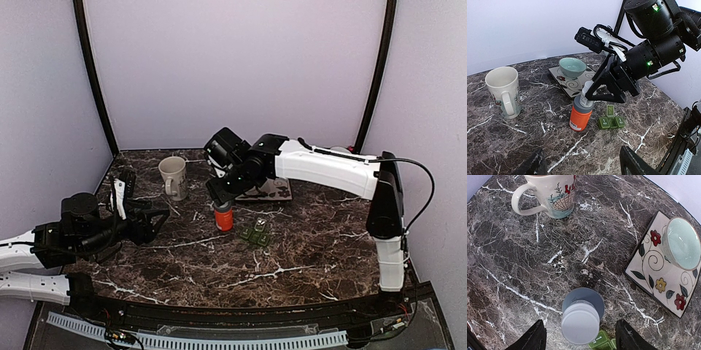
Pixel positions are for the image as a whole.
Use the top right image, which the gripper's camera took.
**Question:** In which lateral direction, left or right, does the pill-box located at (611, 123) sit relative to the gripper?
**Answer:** Right, that's it.

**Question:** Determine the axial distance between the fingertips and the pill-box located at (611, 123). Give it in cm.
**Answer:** That'd be 24.6 cm.

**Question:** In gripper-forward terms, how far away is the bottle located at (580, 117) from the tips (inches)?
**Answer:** Approx. 7.6 in.

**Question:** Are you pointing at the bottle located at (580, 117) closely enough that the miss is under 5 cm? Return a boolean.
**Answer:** false

